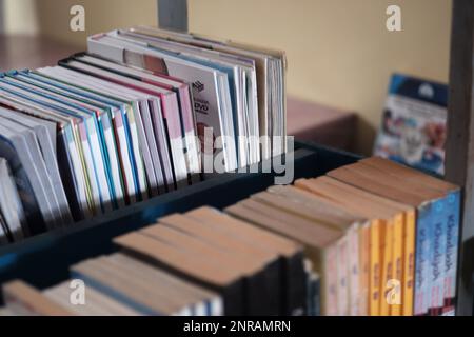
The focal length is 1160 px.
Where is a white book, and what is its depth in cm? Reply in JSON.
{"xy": [188, 72], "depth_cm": 156.9}
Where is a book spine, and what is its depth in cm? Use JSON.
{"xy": [451, 252], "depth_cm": 141.8}
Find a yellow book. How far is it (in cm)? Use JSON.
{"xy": [409, 262], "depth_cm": 136.6}
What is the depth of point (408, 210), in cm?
133.6
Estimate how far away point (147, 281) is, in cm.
120.7
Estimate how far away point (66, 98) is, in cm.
153.3
